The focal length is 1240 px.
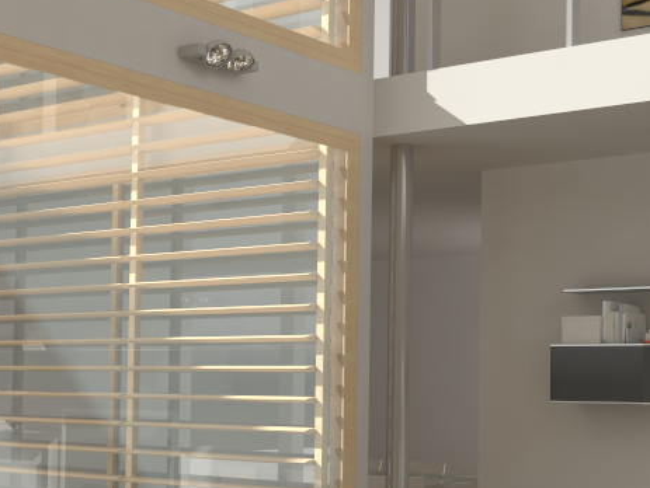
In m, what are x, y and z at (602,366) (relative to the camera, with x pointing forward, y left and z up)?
(6.34, -1.44, -0.63)

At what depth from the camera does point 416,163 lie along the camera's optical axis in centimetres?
715

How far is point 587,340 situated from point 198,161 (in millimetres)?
2293

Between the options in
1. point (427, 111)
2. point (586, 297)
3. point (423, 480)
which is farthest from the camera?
point (423, 480)

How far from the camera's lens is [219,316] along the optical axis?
218 inches

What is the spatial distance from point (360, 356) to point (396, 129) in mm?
1164

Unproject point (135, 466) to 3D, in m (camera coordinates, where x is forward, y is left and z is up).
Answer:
(5.12, 0.77, -0.91)

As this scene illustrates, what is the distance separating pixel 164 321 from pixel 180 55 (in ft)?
3.72

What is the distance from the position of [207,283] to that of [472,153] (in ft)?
6.47

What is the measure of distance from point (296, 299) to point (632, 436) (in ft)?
6.62

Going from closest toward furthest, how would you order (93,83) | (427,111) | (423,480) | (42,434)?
(42,434) < (93,83) < (427,111) < (423,480)

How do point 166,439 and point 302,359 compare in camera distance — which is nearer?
point 166,439

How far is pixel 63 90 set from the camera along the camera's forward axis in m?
4.98

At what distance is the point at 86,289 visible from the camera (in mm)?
4993

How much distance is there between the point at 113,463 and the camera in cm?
503

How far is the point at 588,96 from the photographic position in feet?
18.6

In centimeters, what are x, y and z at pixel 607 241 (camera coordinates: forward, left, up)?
(673, -154, 2)

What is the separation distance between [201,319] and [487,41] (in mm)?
2875

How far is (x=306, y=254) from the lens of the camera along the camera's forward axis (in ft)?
19.7

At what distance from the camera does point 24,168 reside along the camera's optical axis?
4818mm

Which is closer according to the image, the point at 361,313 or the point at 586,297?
the point at 361,313

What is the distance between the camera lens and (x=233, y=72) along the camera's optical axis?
561 cm
